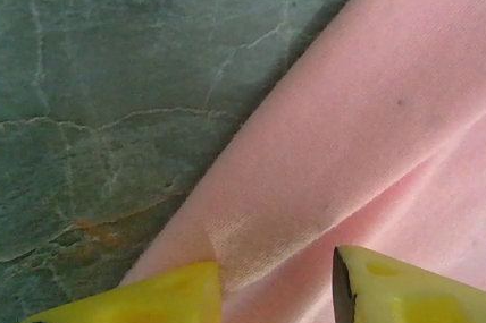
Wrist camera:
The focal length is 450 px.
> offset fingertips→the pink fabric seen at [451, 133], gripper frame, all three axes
Right by 4.1 cm, up by 2.0 cm and forward by 2.3 cm.
